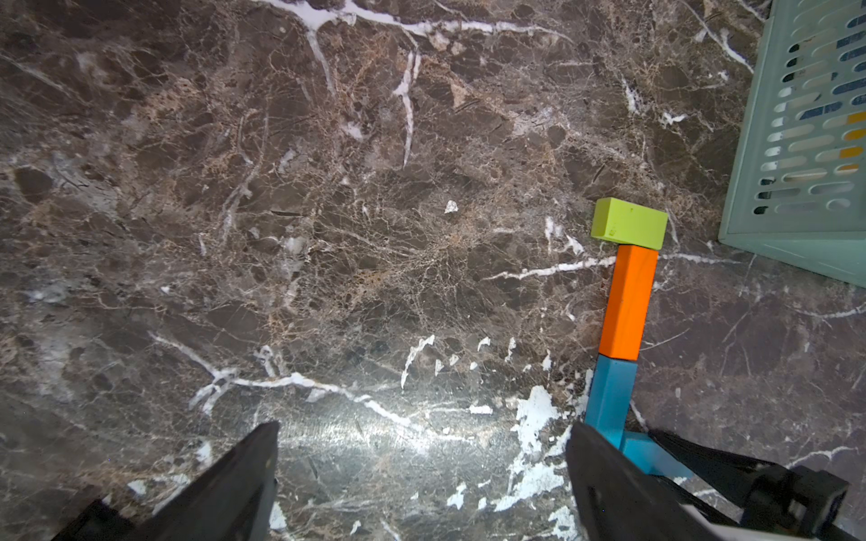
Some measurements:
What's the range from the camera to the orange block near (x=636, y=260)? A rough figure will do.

It's about 25 cm away.

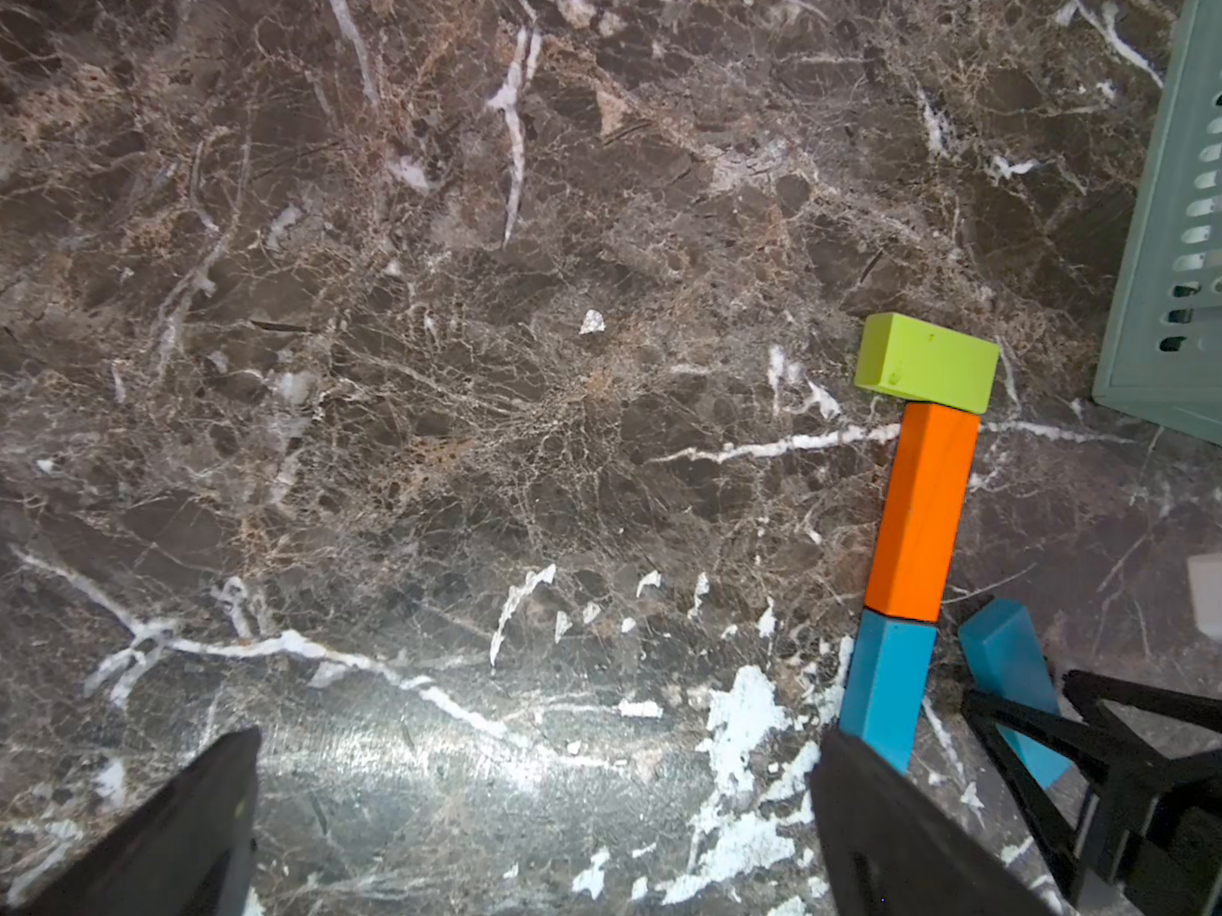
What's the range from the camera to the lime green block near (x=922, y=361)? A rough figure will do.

It's about 25 cm away.

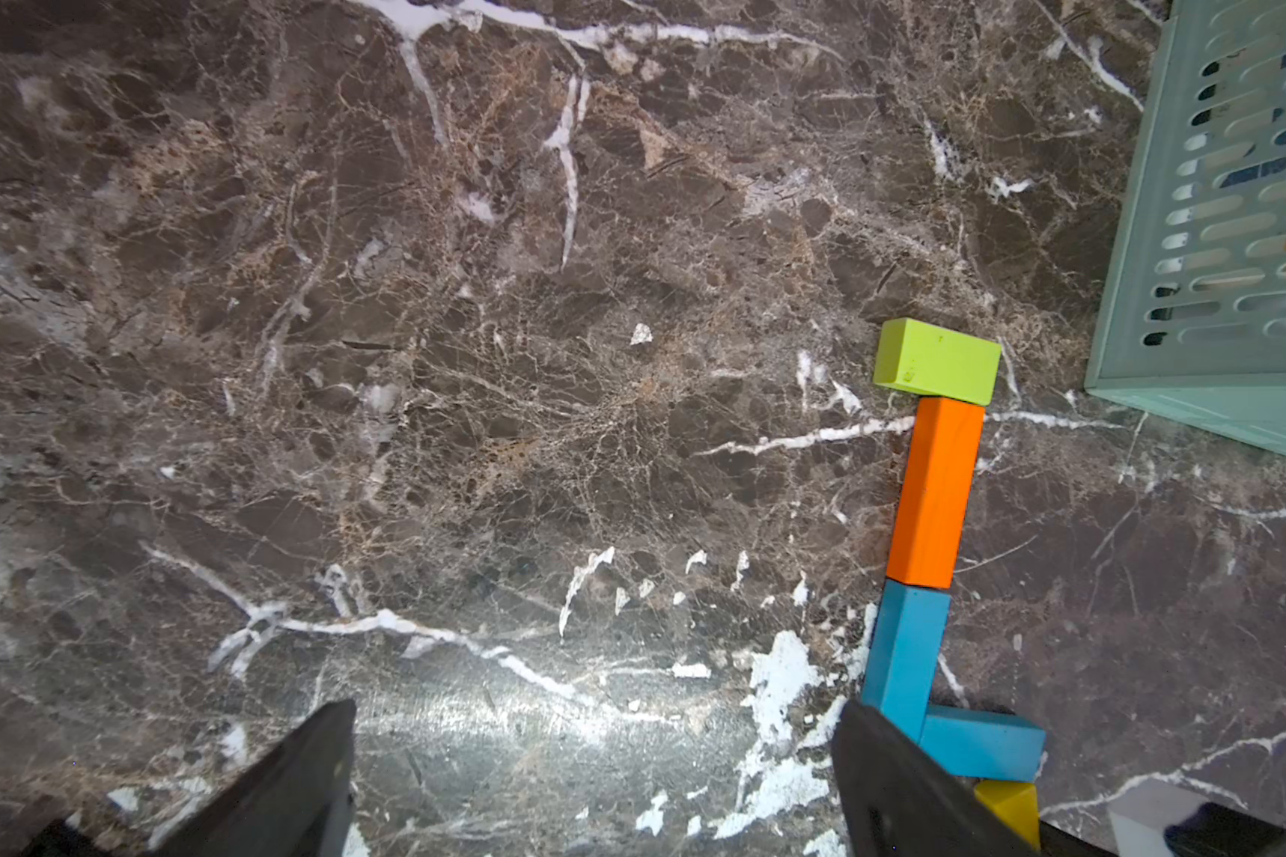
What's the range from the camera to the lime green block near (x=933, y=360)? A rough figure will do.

It's about 25 cm away.

